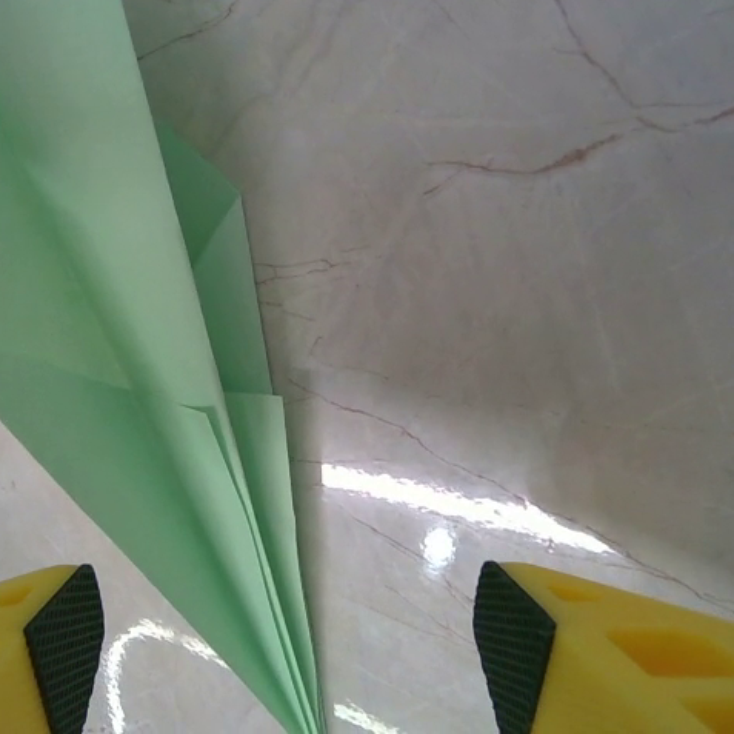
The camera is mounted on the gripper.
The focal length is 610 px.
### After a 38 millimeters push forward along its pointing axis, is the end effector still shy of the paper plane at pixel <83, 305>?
yes

